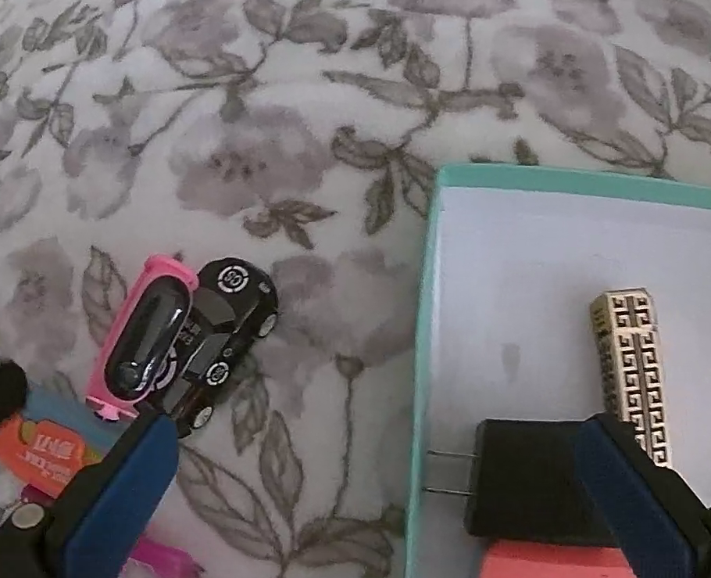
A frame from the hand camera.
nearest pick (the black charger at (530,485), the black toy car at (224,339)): the black charger
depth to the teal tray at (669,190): 16.1 cm
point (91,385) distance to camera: 14.7 cm
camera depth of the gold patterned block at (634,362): 14.9 cm
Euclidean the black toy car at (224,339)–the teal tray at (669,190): 18.2 cm
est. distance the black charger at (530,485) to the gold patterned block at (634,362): 6.0 cm
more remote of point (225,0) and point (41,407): point (225,0)
